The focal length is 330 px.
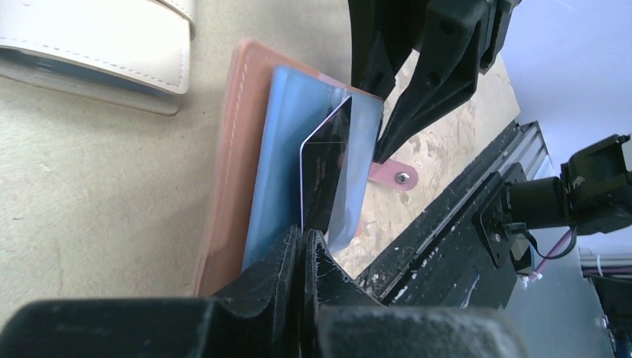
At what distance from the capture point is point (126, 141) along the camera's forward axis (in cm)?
15.8

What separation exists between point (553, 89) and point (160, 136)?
68.9 cm

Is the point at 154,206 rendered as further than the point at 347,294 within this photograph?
Yes

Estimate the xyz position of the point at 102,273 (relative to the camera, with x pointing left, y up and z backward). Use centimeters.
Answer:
(9.1, -4.0, -14.1)

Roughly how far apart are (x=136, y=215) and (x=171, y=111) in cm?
5.5

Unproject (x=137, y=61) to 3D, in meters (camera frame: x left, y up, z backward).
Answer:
(0.075, 0.049, -0.139)

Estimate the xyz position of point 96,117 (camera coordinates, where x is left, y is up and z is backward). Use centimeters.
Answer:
(10.0, 2.8, -15.1)

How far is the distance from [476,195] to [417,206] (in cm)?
13.0

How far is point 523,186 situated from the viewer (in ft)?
1.356

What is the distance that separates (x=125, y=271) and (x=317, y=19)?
0.227 metres

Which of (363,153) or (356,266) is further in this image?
(356,266)

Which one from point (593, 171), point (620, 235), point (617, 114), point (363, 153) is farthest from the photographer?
point (620, 235)

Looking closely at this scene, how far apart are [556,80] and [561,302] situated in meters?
0.387

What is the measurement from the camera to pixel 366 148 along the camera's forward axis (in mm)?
197

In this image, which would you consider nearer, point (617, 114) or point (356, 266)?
point (356, 266)

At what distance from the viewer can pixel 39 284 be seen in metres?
0.127

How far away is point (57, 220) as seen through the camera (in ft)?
0.441

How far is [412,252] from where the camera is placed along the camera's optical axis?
11.53 inches

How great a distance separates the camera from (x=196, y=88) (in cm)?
18.6

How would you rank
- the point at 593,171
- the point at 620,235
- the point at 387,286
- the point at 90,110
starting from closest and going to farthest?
the point at 90,110, the point at 387,286, the point at 593,171, the point at 620,235

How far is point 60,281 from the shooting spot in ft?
0.431

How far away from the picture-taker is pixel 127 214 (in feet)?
0.497

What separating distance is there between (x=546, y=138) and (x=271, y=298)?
2.422 feet
